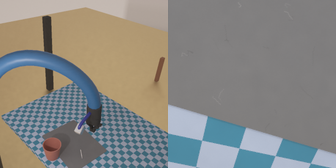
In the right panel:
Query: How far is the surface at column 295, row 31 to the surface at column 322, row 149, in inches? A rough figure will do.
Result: It comes to 4 in.
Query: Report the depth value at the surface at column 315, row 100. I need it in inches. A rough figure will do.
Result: I'd estimate 8 in.
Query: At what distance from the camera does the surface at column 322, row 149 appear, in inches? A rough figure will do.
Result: Its depth is about 9 in.
